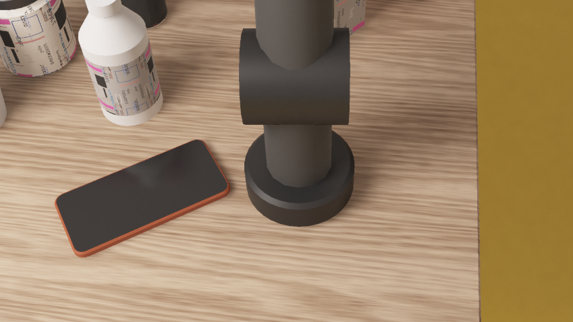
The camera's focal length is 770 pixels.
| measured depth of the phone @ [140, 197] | 27.9 inches |
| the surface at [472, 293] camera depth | 25.4 inches |
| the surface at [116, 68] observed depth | 27.9 inches |
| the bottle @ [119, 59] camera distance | 27.6 inches |
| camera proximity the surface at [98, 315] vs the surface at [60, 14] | The surface at [98, 315] |
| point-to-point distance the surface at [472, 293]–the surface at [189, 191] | 10.5 inches |
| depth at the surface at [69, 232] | 27.0 inches |
